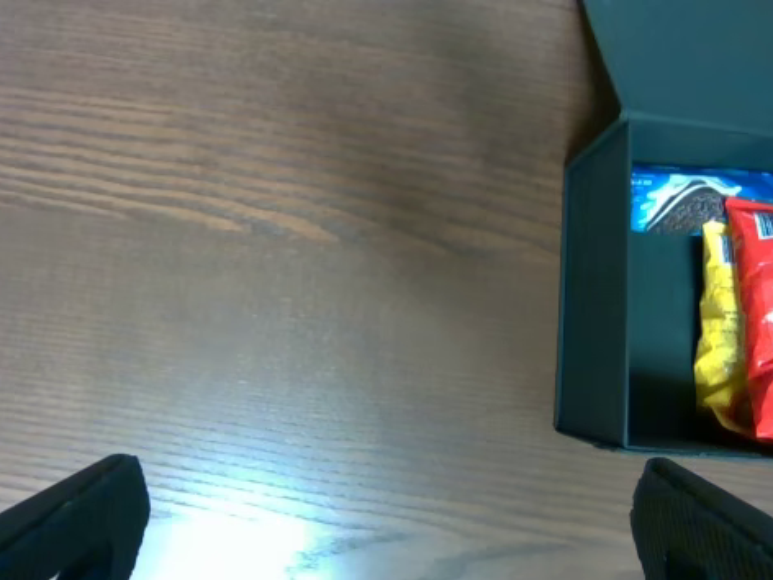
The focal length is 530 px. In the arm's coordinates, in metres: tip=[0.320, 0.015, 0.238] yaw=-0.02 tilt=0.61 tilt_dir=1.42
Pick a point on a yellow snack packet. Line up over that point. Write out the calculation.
Yellow snack packet: pixel (718, 359)
Where the gripper would land: (347, 407)
Offset right in the picture ≈ 0.227 m
Offset up in the picture ≈ 0.031 m
Picture right, in the arm's axes = (cos(yaw), sin(yaw)) = (cos(-0.02), sin(-0.02)) = (1.000, -0.020)
Picture up, in the arm's axes = (-sin(yaw), cos(yaw)) = (0.020, 1.000)
Move = offset right · picture right + offset up · picture up = 0.227 · (1.000, -0.020) + 0.031 · (0.020, 1.000) = (0.228, 0.026) m
New position = tip + move = (0.320, 0.015) + (0.228, 0.026) = (0.548, 0.041) m
Length of the move = √(0.228² + 0.026²) = 0.229 m
Lined up to begin with (within 0.02 m)? 0.229 ≥ 0.02, so no
